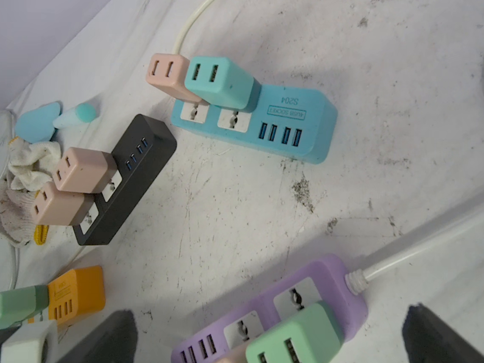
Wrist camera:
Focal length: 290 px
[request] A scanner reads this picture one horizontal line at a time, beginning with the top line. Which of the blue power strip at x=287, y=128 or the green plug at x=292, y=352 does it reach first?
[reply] The blue power strip.
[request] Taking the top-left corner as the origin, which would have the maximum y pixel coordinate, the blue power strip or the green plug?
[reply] The green plug.
